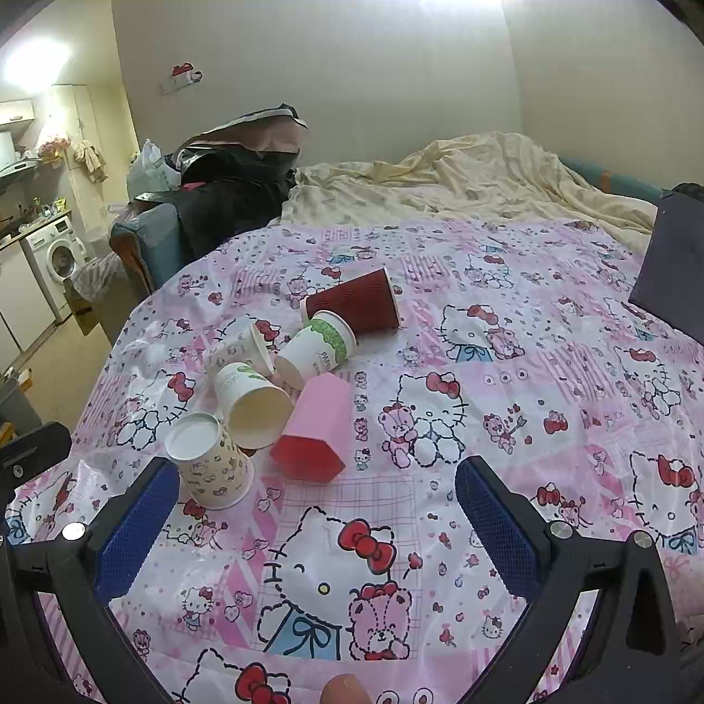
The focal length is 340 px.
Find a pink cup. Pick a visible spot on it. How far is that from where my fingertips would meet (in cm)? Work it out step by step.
Where the fingertips would meet: at (319, 457), depth: about 12.9 cm
Pink cup: at (313, 448), depth: about 27.4 cm
Forward = object depth - fingertip depth = 27.4 - 12.9 = 14.5 cm
Right of the fingertips: about -0.3 cm
Down from the fingertips: about 3.3 cm
Straight-line distance = sqrt(forward^2 + right^2 + down^2) = sqrt(14.5^2 + (-0.3)^2 + 3.3^2) = 14.9 cm
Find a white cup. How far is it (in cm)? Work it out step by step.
Pixel: (325, 342)
Edge pixels: (285, 382), (345, 322)
Size in pixels = sqrt((345 - 285)^2 + (382 - 322)^2) = 85 px
Physical size: about 9.9 cm
Distance = focal length * physical size / size in pixels = 340 * 9.9 / 85 = 39.6 cm
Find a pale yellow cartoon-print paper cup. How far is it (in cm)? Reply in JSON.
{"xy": [216, 472], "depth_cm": 26.4}
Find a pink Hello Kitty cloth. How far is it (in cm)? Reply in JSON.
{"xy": [520, 359], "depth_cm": 37.1}
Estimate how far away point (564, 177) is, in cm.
91.0
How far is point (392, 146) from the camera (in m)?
1.374
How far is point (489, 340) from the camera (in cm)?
41.1
